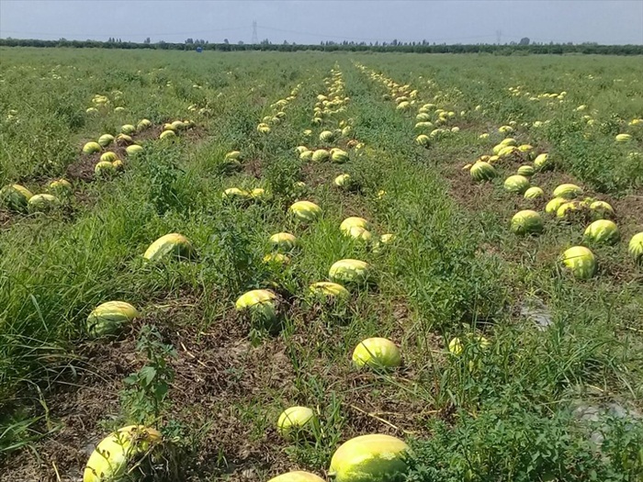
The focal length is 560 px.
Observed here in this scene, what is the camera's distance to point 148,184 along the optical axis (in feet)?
16.9

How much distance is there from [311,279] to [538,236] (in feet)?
7.06

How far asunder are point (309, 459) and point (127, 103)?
1223 cm

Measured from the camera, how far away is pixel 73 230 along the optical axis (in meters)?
4.04

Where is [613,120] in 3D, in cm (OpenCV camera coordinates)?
(494, -204, 943)

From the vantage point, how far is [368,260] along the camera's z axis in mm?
4090

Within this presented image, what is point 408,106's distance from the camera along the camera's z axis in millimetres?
13016

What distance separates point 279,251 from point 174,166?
1.79 meters

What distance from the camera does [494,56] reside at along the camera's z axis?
5225 cm

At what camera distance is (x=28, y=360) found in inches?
107

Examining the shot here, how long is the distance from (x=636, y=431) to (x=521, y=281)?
2048 mm

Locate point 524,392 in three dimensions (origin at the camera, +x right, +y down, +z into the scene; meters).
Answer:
(0.94, 0.71, 2.59)

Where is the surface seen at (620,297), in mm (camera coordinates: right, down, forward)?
(1932, 368, 3600)

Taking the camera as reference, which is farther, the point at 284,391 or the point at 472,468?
the point at 284,391

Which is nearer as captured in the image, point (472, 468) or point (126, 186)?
point (472, 468)

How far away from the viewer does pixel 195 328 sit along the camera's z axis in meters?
3.31

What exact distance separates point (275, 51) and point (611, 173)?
70809 millimetres

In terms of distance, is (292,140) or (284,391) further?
(292,140)

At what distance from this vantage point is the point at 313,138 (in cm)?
921

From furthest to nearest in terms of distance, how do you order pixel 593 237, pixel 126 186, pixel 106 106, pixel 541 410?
pixel 106 106
pixel 126 186
pixel 593 237
pixel 541 410

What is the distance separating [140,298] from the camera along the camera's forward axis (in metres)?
3.47

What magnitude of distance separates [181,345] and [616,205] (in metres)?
4.41

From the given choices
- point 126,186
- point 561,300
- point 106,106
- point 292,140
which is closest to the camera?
point 561,300
